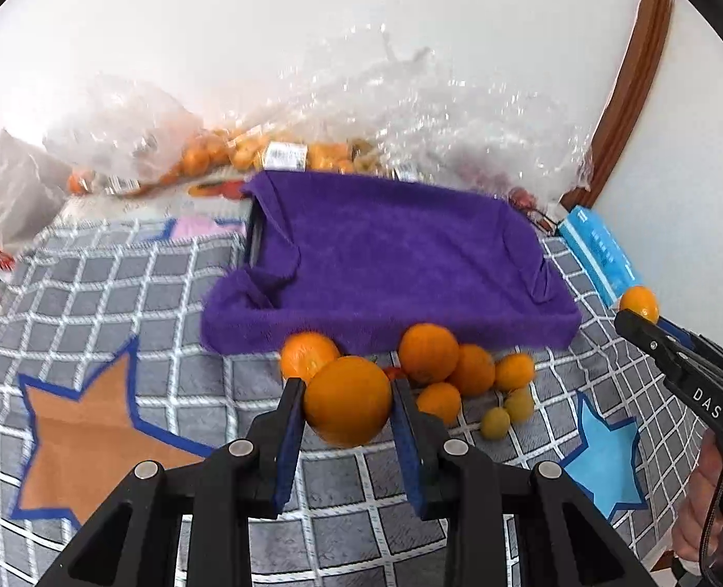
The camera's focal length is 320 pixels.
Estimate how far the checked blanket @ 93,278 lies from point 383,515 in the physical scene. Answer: 31.4 centimetres.
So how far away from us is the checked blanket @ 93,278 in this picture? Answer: 22.3 centimetres.
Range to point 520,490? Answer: 6.0 centimetres.
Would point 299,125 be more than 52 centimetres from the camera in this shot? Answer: No.
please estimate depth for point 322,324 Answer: 21.5 centimetres.
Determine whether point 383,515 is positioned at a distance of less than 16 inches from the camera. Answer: Yes.
